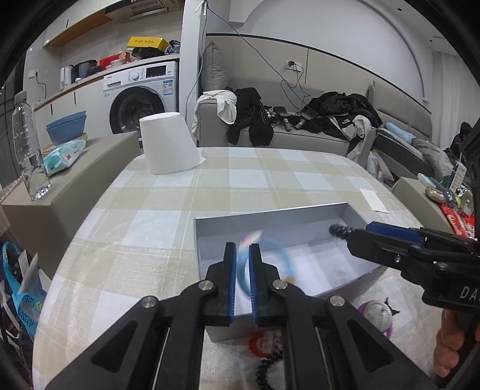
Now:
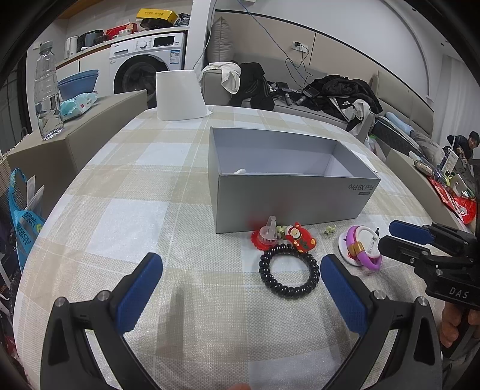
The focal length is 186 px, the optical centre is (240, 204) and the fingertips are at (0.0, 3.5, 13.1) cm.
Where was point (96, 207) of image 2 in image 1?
[88, 299]
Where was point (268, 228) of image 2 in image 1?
[265, 339]
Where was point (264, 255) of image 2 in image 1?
[261, 366]
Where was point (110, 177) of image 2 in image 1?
[98, 259]
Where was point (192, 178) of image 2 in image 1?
[182, 267]
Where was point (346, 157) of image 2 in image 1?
[356, 221]
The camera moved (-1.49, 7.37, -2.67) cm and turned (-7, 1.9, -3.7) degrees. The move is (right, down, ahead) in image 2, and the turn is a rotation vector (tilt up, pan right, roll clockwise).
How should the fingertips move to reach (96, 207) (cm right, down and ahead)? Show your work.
Same point in image 1: (88, 299)
Lens distortion: too large to triangulate
Depth ≈ 16.2 cm
Right of the camera ≈ -16.2 cm
Down from the camera ≈ 0.3 cm
From the fingertips = (right, down, depth) - fingertips = (-16.2, 0.3, 16.2) - (0.0, 3.5, 13.1) = (-16.2, -3.2, 3.1) cm
Between the fingers? no
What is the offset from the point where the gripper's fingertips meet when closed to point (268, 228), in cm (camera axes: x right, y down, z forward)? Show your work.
Same point in image 1: (265, 339)
Lens distortion: too large to triangulate
Depth ≈ 15.8 cm
Right of the camera = (x - centre x) × depth / focal length = (268 - 240) × 15.8 / 186 = 2.4 cm
Down from the camera = (y - centre y) × depth / focal length = (228 - 204) × 15.8 / 186 = 2.0 cm
From the fingertips = (right, down, depth) - fingertips = (2.4, 2.0, 15.8) - (0.0, 3.5, 13.1) = (2.4, -1.5, 2.7) cm
Between the fingers? no
